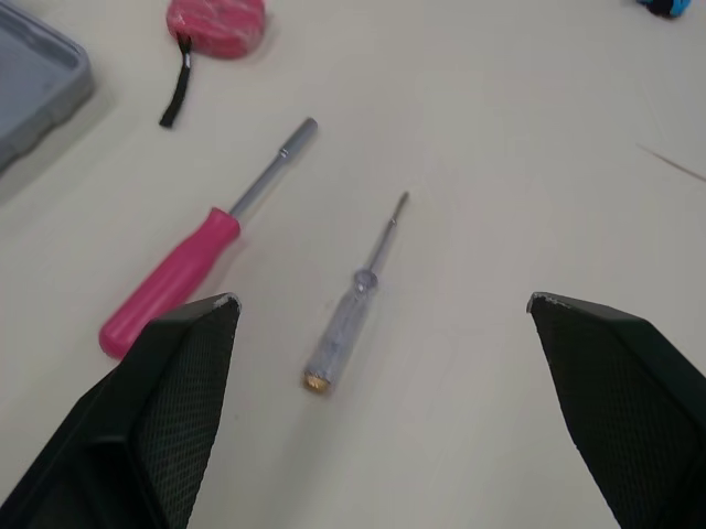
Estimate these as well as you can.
Of the two, point (189, 501) and point (267, 25), which one is farther back?
point (267, 25)

is the camera less than 660 mm away from point (277, 169)
Yes or no?
yes

Which lies at the greater depth: point (452, 347) or point (195, 452)?
point (452, 347)

What is the true 3D distance from point (452, 347) to point (172, 507)? No need to be exact.
197 mm

